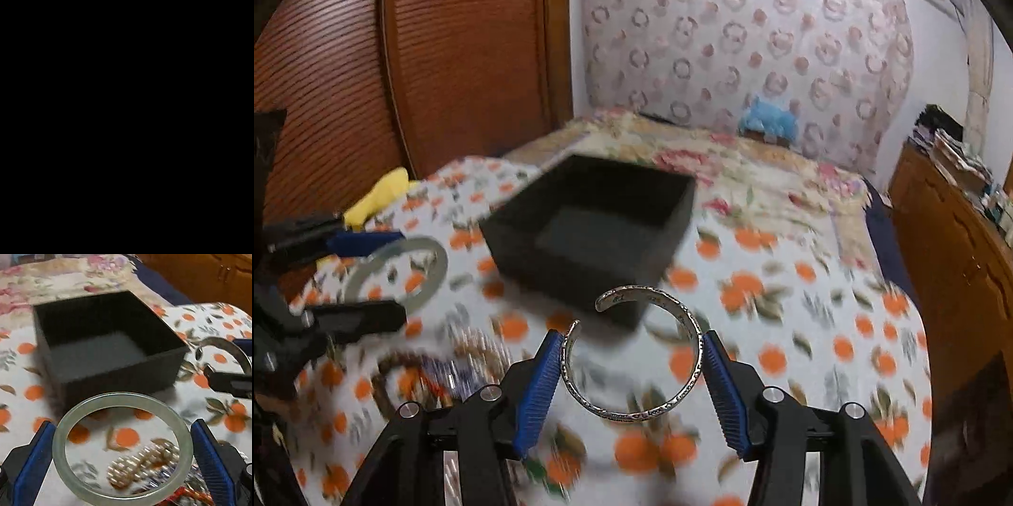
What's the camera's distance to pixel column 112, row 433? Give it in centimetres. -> Somewhere near 21.3 centimeters.
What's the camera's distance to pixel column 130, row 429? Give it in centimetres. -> Somewhere near 21.8 centimeters.
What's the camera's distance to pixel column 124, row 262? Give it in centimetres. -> Somewhere near 130.6 centimeters.
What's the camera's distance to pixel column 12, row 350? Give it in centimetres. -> Somewhere near 26.9 centimeters.
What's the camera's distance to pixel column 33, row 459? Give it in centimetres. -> Somewhere near 8.7 centimeters.
